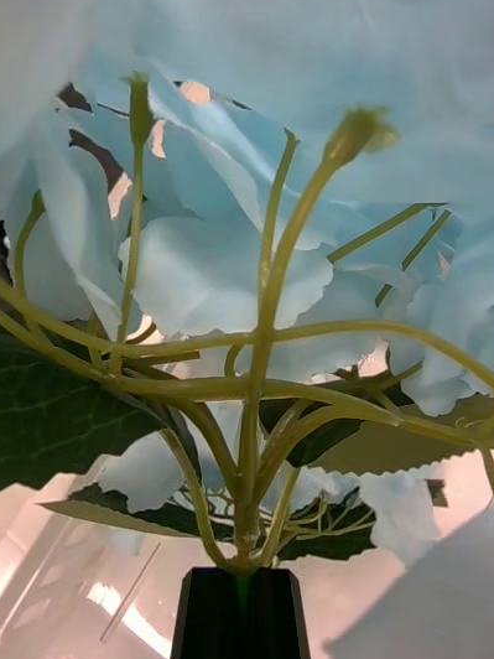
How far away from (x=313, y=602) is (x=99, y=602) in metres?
0.140

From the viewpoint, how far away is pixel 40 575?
0.246 m

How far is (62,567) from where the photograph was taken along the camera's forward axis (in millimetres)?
267

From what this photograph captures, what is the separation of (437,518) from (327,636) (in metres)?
0.098

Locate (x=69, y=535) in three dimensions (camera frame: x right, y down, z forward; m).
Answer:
(-0.094, 0.110, 0.255)

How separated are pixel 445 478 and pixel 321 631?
0.394ft

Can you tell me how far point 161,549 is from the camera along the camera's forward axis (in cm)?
31.3

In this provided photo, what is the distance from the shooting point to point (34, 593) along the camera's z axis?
25.2 cm

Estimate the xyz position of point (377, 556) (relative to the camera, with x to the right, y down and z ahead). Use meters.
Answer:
(0.079, 0.139, 0.292)

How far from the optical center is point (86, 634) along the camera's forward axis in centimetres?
31.0

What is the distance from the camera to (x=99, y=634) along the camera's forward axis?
1.012 ft

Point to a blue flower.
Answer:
(259, 253)

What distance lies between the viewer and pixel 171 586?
307mm

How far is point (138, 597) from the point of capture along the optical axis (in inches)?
12.19
